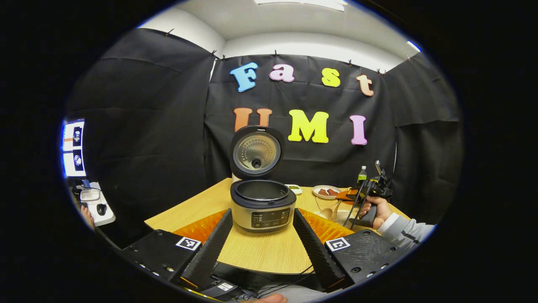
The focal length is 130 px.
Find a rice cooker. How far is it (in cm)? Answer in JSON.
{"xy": [253, 218], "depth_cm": 35.2}
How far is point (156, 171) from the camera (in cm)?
66.7
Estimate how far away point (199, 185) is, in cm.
101.6
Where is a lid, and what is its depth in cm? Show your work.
Pixel: (257, 141)
Endpoints: (231, 150), (281, 154)
Span in pixels = sqrt((281 - 231)**2 + (154 - 150)**2) = 50 px
Actual span ~ 19.6 cm
Distance from the camera = focal length * actual span / span in pixels = 130 * 19.6 / 50 = 51.0 cm
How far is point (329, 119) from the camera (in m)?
1.018
